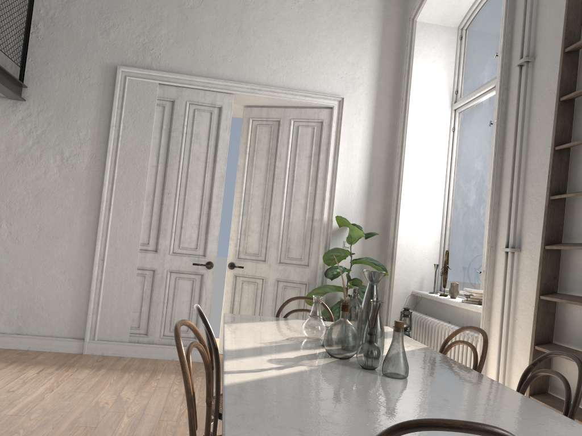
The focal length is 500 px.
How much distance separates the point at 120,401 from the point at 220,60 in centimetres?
348

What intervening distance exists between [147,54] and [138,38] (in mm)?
185

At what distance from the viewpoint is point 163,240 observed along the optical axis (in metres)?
5.19

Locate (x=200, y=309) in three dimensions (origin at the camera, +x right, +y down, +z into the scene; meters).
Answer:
(-0.42, 0.41, 2.35)

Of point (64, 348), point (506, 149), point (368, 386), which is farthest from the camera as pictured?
point (64, 348)

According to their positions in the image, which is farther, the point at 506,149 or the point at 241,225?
the point at 241,225

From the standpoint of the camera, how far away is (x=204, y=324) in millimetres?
2284

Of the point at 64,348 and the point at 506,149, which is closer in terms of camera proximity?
the point at 506,149

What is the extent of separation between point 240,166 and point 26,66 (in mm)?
2374

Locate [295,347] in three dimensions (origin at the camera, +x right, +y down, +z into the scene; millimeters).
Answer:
(22, 579, 2325)

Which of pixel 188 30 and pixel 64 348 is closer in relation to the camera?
pixel 64 348

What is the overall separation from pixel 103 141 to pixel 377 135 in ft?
9.45

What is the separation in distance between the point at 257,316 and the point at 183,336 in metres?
2.22

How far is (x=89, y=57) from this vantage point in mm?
5154

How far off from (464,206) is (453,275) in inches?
26.4

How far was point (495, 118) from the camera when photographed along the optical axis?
434 cm

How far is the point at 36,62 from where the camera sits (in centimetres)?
508

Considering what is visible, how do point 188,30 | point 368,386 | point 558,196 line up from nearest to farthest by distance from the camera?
point 368,386 < point 558,196 < point 188,30

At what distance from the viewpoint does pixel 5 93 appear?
4.83 metres

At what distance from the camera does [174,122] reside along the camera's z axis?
526 cm

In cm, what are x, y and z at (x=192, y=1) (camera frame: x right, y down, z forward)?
(-104, -233, 532)

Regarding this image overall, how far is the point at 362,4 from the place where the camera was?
5.56 meters

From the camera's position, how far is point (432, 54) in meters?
5.25
